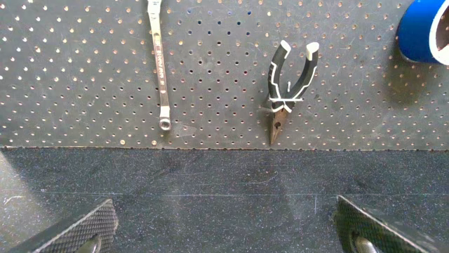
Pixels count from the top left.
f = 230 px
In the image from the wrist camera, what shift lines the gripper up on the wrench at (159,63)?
Left 97 mm and up 14 mm.

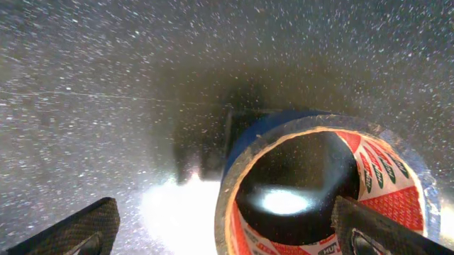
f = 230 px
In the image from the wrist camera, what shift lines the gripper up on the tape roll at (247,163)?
Right 8 mm and up 20 mm.

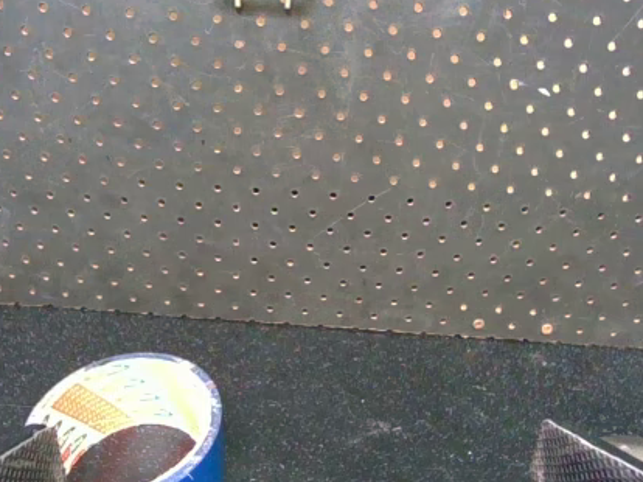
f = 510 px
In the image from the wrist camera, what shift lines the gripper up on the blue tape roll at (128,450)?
Left 96 mm and down 143 mm.

